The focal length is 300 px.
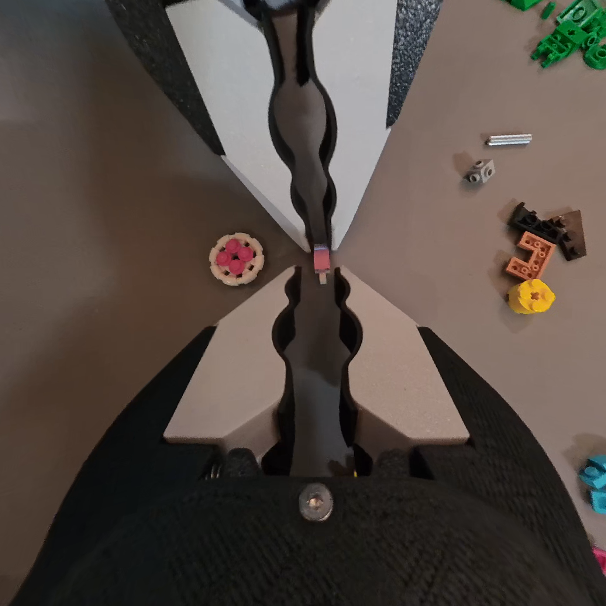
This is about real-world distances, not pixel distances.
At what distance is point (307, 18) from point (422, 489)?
122 mm

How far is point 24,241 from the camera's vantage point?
17.7 centimetres

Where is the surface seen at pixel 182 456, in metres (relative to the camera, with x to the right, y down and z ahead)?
(-0.024, 0.031, 0.063)

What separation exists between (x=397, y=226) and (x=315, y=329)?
0.234ft

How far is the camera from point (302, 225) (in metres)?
0.13

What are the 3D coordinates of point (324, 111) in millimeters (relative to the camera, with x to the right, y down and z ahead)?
(13, -115, 175)

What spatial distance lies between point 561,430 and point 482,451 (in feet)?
0.38

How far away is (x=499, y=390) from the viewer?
140 mm

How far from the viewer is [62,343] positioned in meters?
0.16

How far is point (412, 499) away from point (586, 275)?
0.17 m

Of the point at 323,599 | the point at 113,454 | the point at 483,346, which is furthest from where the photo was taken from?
the point at 483,346

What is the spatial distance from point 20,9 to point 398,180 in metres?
0.28

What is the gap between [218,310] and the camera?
16.0cm

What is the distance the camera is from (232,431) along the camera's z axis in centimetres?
6.7

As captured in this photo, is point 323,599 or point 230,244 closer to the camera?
point 323,599

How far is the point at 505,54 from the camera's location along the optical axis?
0.560 feet

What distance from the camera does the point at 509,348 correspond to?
14.2 cm

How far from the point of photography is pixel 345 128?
0.10 m

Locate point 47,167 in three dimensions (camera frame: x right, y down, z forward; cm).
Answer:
(-15.2, -8.2, 18.4)

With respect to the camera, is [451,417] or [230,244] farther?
[230,244]

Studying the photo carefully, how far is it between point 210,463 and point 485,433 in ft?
0.19

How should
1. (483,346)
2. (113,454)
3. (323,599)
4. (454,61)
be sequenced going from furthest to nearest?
(454,61), (483,346), (113,454), (323,599)

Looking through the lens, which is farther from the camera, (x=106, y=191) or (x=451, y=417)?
(x=106, y=191)
